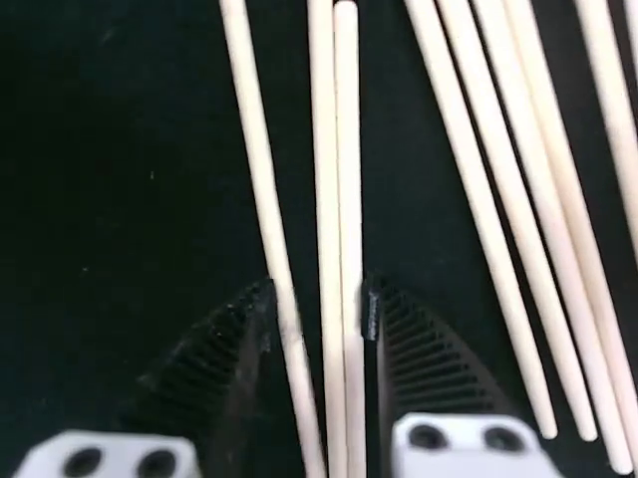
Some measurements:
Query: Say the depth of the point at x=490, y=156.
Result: Somewhere near 11.5 centimetres.
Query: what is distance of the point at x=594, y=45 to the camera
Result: About 11.0 centimetres from the camera.
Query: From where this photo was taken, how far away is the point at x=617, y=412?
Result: It's about 13.5 centimetres away.
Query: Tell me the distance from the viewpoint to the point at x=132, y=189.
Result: About 11.7 centimetres from the camera.
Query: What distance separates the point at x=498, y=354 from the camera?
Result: 13.1 centimetres.
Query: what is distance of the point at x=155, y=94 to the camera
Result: I'd say 11.2 centimetres.
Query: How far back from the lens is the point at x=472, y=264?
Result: Around 12.4 centimetres.
